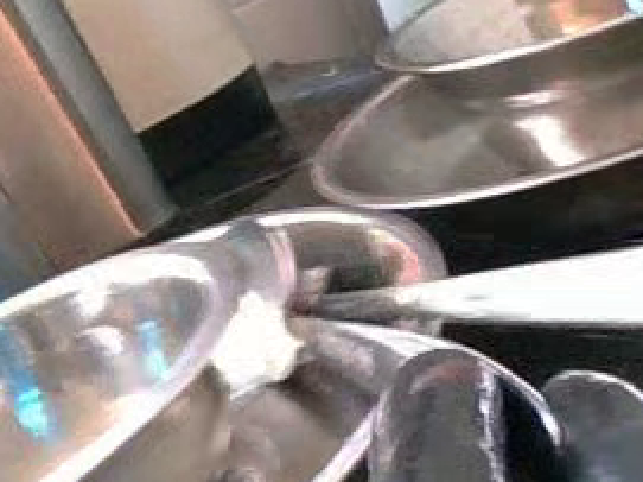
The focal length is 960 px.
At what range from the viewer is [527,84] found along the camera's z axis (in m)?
0.24

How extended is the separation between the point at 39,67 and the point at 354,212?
0.20 m

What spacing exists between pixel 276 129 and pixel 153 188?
0.14 metres

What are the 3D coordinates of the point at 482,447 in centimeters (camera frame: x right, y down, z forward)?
(1.3, 1.6, 7.2)

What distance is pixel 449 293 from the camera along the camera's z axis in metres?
0.19

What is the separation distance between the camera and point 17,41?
384mm

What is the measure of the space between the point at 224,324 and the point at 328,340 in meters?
0.02

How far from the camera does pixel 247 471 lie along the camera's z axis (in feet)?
0.61

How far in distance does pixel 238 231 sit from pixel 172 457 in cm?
6.7

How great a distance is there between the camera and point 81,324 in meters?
0.23

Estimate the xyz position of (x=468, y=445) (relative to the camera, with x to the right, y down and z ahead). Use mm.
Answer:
(11, 16, 72)

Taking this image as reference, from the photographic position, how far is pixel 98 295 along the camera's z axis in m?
0.23

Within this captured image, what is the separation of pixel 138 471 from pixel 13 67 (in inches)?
10.18

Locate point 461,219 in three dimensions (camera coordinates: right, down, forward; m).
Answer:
(0.036, -0.005, 0.241)

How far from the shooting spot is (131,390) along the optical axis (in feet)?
0.74

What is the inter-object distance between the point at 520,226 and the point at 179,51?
306 mm

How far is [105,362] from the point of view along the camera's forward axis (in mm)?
225

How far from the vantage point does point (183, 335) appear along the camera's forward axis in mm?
215
